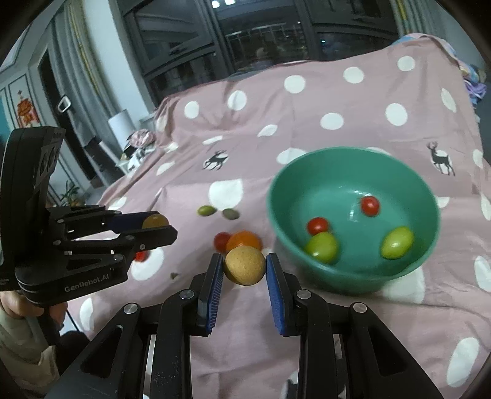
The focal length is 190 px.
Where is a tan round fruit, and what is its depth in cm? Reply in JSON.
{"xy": [244, 268], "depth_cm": 11.1}
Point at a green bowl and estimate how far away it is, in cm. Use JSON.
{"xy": [324, 183], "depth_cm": 27.9}
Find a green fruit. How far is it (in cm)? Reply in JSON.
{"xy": [322, 247], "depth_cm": 19.1}
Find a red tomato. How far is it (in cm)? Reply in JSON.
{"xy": [318, 225], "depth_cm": 22.7}
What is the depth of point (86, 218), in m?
0.13
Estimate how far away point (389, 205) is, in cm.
22.1
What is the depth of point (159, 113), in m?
0.67
